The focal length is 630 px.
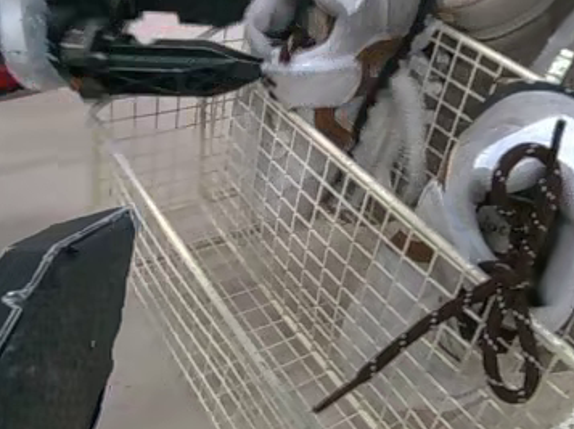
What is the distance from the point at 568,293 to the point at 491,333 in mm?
30

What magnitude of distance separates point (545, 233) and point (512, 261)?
1.5 cm

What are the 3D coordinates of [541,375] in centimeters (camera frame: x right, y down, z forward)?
(7.7, 4.9, 19.2)

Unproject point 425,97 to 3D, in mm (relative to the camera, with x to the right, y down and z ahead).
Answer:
(64, -55, 288)

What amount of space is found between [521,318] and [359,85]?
4.96 inches

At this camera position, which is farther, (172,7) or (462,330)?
(172,7)

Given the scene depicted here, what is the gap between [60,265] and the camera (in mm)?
78

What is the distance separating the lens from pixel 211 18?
0.313m

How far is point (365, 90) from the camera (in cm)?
27.6

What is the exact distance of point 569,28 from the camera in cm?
26.6

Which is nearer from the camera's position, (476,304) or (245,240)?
(476,304)

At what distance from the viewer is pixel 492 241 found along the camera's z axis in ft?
0.694

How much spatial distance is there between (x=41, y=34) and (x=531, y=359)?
23.0cm

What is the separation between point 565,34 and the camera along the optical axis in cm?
26.7

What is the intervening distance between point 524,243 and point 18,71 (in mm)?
218

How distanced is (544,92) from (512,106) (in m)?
0.015

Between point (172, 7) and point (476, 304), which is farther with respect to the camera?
point (172, 7)

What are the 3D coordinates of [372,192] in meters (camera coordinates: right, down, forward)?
(0.031, -0.008, 0.230)

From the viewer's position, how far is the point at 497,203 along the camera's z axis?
0.193 meters

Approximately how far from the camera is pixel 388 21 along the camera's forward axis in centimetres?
26.0

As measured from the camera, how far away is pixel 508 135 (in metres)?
0.197
